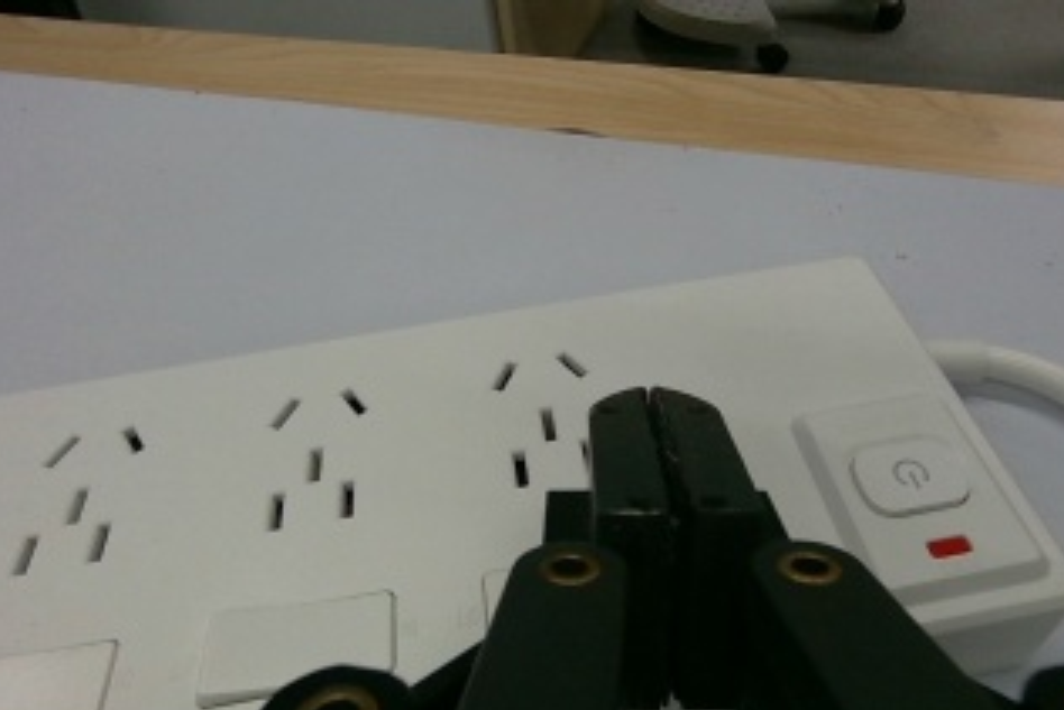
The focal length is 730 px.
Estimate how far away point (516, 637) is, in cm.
6.1
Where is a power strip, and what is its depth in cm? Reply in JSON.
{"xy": [166, 536], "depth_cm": 12.7}
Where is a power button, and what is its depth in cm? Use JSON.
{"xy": [910, 472], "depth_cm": 12.2}
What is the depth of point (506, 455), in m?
0.133
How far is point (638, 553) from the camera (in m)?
0.076
